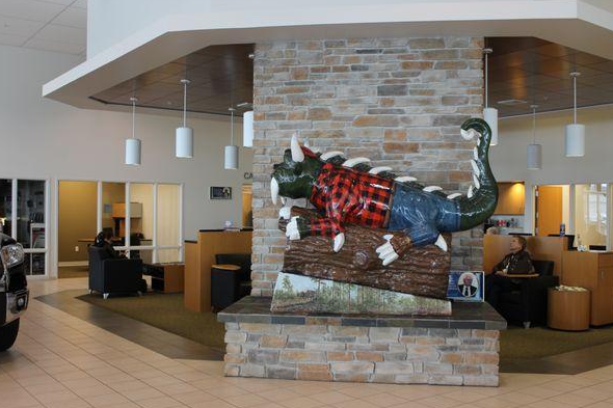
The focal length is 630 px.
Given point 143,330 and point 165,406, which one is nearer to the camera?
point 165,406

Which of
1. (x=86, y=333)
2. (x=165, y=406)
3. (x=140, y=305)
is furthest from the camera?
(x=140, y=305)

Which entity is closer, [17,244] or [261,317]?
[261,317]

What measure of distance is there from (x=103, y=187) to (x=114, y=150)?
1463mm

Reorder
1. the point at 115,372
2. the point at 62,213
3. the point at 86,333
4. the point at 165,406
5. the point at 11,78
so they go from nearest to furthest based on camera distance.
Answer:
the point at 165,406, the point at 115,372, the point at 86,333, the point at 11,78, the point at 62,213

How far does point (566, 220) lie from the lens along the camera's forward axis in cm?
1291

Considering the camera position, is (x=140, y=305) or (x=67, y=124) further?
(x=67, y=124)

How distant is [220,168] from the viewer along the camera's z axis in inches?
604

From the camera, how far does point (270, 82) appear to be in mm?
5792

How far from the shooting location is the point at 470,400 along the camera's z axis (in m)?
4.57

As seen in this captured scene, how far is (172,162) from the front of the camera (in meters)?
14.5

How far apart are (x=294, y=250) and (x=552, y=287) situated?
4.41 meters

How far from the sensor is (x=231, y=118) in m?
10.5

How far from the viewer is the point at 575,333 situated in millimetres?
7501

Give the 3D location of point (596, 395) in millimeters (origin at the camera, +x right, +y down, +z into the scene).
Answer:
(2241, 1475, 4853)

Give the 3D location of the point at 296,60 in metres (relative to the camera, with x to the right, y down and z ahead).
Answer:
(-0.09, -1.31, 5.76)

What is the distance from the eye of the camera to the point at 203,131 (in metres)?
15.1

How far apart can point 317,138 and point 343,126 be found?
0.86ft

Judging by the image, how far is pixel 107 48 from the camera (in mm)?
7182

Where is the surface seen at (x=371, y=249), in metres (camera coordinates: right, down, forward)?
(0.51, 0.36, 4.95)

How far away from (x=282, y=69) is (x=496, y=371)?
319 centimetres

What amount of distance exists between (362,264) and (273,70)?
80.6 inches

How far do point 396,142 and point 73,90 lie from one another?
15.3 ft
